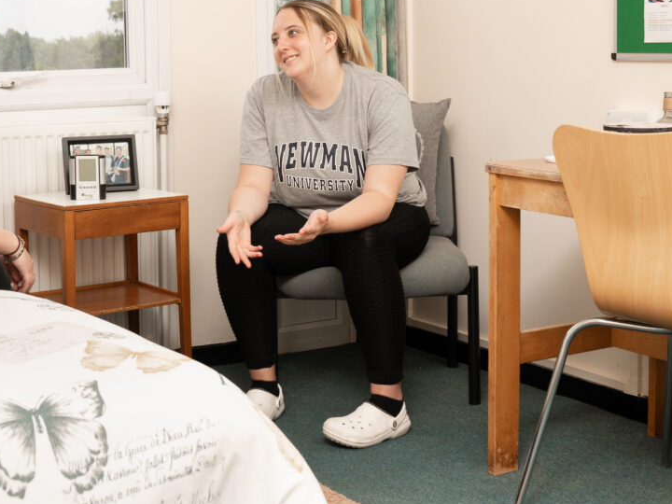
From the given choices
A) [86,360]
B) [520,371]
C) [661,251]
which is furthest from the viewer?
[520,371]

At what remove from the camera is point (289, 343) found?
12.7 ft

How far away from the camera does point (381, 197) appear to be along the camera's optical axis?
3.02 metres

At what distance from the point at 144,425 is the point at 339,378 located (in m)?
2.24

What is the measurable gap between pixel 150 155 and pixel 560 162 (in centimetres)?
154

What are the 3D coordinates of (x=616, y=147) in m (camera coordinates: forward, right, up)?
(2.27, 0.54, 0.21)

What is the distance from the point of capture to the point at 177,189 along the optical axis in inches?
143

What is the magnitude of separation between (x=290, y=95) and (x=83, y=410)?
1973 millimetres

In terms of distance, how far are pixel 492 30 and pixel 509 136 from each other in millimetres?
344

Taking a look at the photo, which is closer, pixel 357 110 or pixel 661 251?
pixel 661 251

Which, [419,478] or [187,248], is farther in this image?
[187,248]

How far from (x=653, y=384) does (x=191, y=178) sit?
1.53 meters

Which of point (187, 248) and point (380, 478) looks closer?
point (380, 478)

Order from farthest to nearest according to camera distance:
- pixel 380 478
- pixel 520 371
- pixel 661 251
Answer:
pixel 520 371, pixel 380 478, pixel 661 251

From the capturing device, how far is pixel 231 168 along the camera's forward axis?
3719 mm

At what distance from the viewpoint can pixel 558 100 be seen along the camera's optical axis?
11.0ft

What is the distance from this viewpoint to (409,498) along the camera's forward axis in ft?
8.52

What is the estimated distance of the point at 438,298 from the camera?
3943 millimetres

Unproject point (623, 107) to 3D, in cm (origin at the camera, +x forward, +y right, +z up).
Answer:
(315, 78, 40)

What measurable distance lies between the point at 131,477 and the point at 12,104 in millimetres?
2247

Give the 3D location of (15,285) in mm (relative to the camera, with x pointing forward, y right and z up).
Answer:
(2497, -736, -79)

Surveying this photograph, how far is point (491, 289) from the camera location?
108 inches

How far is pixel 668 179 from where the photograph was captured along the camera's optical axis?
220 centimetres
